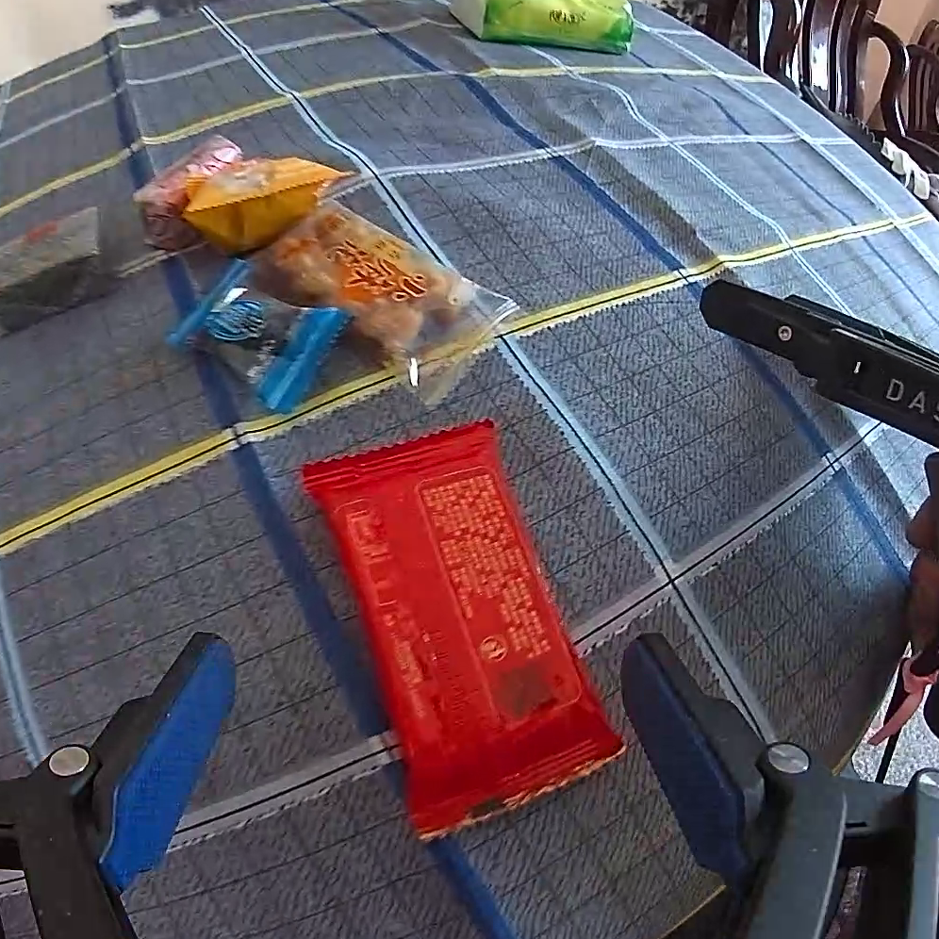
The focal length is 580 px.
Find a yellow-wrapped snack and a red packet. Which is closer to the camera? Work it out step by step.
Yellow-wrapped snack: at (246, 204), depth ≈ 19.4 cm
Red packet: at (498, 718), depth ≈ 14.5 cm
Compare the depths: 14.5 < 19.4
Closer: red packet
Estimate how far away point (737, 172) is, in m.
0.303
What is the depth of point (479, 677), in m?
0.149
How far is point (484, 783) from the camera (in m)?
0.139
